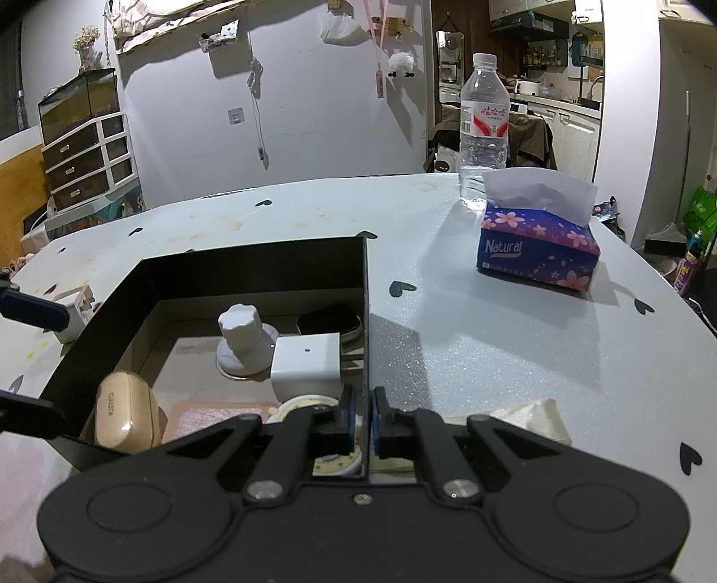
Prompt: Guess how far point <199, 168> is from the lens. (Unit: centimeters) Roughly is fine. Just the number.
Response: 105

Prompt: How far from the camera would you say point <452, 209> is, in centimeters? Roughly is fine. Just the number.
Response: 44

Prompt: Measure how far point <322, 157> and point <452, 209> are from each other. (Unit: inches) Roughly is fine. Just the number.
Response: 31

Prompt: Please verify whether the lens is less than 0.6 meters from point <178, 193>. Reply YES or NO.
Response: NO

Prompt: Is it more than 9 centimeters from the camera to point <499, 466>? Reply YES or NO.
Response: NO

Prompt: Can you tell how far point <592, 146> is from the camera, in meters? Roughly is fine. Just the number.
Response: 1.36

